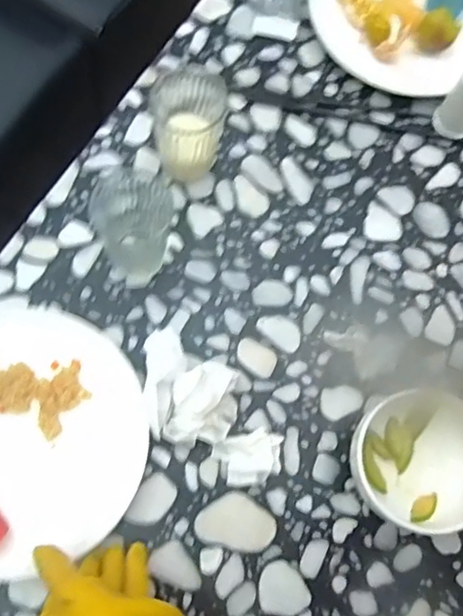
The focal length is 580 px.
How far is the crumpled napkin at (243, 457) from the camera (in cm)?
51.2
